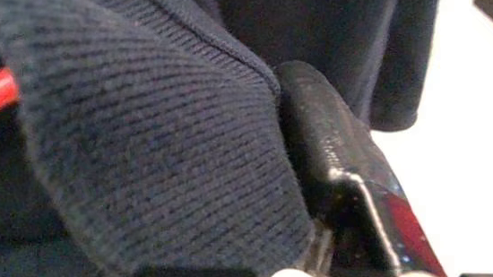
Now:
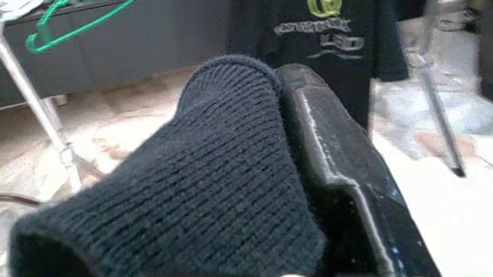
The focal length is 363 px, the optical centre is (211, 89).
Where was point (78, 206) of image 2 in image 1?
on the gripper
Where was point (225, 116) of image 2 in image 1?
moved
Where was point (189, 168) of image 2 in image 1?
on the gripper
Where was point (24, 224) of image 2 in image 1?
on the gripper
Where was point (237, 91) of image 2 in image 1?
moved
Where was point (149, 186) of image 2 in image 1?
moved
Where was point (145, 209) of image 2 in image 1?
on the gripper
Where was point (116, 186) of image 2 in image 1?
on the gripper
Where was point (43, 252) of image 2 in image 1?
on the gripper
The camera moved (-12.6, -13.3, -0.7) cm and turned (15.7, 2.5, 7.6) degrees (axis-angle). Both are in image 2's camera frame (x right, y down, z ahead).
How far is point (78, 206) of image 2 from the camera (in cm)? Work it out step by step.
Match in image 1: it moves with the camera, so can't triangulate
Depth by eye ~ 6.9 cm
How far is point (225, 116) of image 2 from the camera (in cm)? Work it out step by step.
Match in image 1: it moved, so can't triangulate
Depth by eye ~ 6.7 cm
